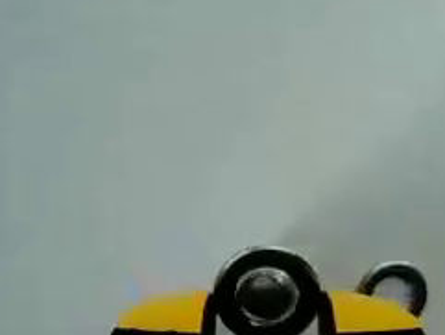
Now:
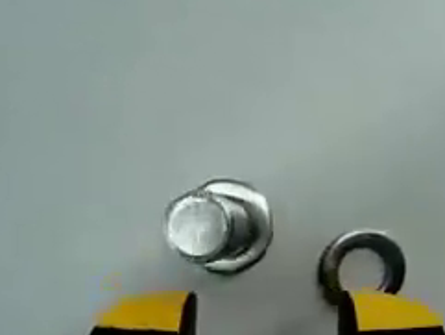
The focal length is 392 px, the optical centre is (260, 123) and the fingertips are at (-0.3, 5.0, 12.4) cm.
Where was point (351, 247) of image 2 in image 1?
[380, 278]
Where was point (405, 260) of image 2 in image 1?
[425, 282]
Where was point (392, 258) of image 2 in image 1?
[416, 283]
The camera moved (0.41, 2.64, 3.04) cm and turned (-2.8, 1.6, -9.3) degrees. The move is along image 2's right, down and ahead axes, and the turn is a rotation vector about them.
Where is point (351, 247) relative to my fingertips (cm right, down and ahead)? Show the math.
Same point in image 1: (380, 278)
Lens distortion: too large to triangulate
Depth by eye: about 15.4 cm
Right of the camera: about 3.8 cm
Down from the camera: about 5.2 cm
From the fingertips = (right, down, depth) - fingertips = (3.8, 5.2, 15.4) - (-0.3, 5.0, 12.4) = (4.1, 0.2, 3.0) cm
Would the fingertips close on that exact spot? no
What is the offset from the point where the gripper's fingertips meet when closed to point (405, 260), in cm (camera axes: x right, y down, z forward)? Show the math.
Same point in image 1: (425, 282)
Lens distortion: too large to triangulate
Depth by eye: about 14.9 cm
Right of the camera: about 6.1 cm
Down from the camera: about 5.7 cm
From the fingertips = (right, down, depth) - fingertips = (6.1, 5.7, 14.9) - (-0.3, 5.0, 12.4) = (6.4, 0.7, 2.5) cm
Would the fingertips close on that exact spot? no
